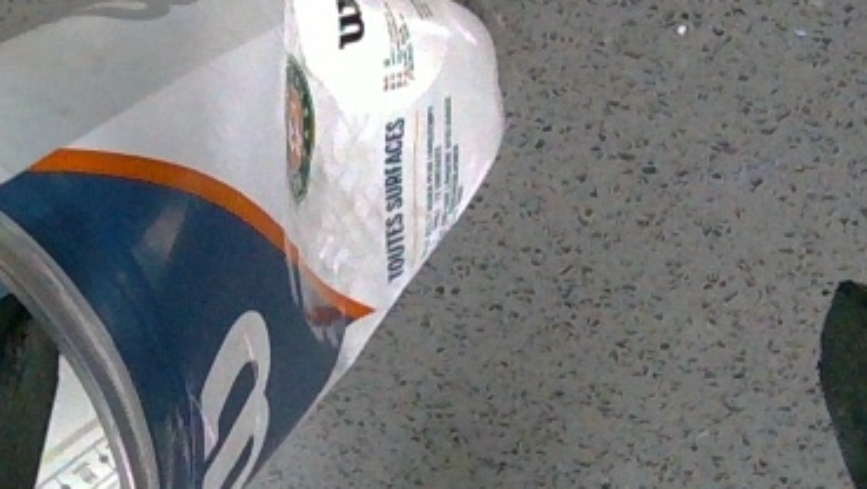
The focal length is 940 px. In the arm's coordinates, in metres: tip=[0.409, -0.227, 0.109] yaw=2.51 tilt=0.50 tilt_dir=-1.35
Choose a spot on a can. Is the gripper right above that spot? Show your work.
Can: pixel (212, 165)
Going straight down, the gripper lands at: (618, 76)
Gap right in the image ~ -0.034 m
Gap up in the image ~ 0.010 m, ignoring height (the point only appears below the landing spot because of the viewpoint)
Image right, in the arm's axes = (cos(yaw), sin(yaw)) = (cos(2.51), sin(2.51)) = (-0.807, 0.590)
Image up, in the arm's axes = (-sin(yaw), cos(yaw)) = (-0.590, -0.807)
Move = gap right * image right + gap up * image up = -0.034 * (-0.807, 0.590) + 0.010 * (-0.590, -0.807) = (0.022, -0.028) m
New position = tip + move = (0.409, -0.227) + (0.022, -0.028) = (0.431, -0.255) m
Distance to move = sqrt(0.022**2 + (-0.028)**2) = 0.036 m
Lined up (within 0.02 m)? 0.036 >= 0.02, so no
